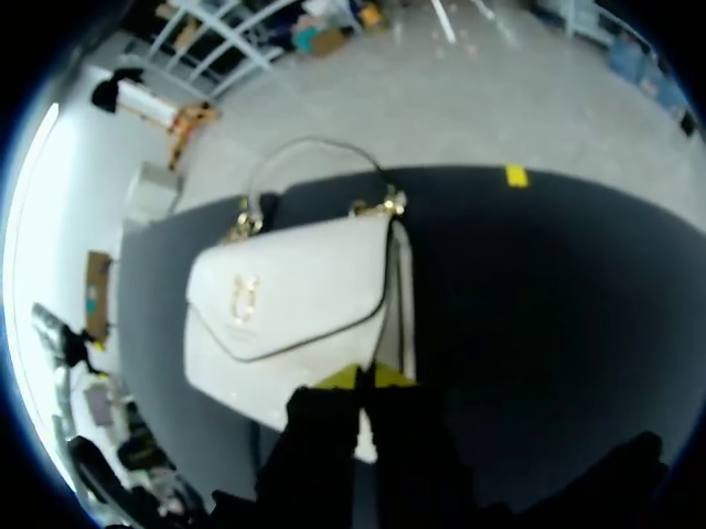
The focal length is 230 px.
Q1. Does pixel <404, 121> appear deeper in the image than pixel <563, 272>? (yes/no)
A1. Yes.

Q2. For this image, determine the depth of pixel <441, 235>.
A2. 6.0 inches.

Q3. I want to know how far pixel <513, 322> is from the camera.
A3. 5.0 inches.

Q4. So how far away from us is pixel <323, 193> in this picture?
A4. 7.7 inches.

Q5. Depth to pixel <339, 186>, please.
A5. 7.5 inches.

